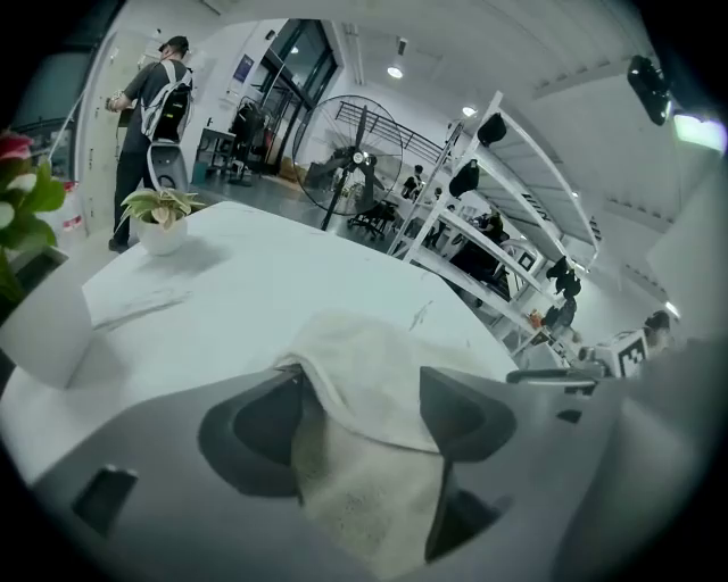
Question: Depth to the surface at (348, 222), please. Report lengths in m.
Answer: Looks like 2.750 metres.

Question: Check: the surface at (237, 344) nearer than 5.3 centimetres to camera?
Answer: no

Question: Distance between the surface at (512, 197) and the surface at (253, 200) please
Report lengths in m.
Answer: ~2.890 metres

